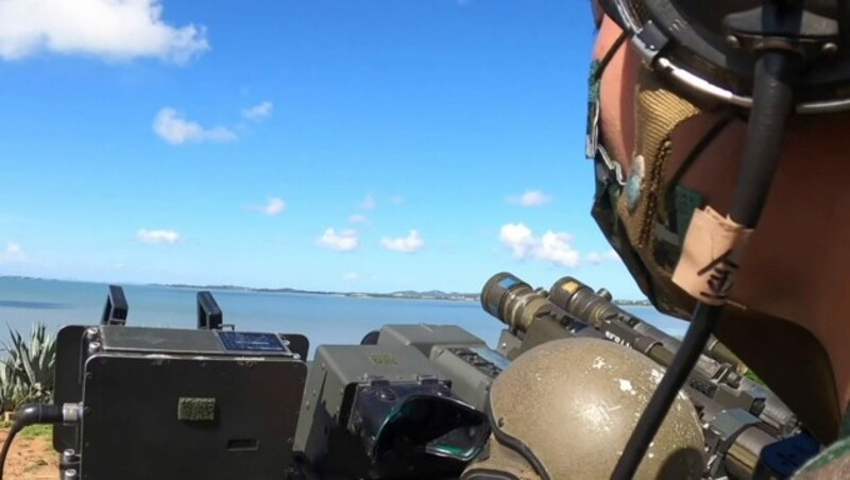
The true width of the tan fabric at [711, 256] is 34 mm.
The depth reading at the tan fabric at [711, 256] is 843 mm.
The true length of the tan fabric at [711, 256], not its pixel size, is 50 mm.
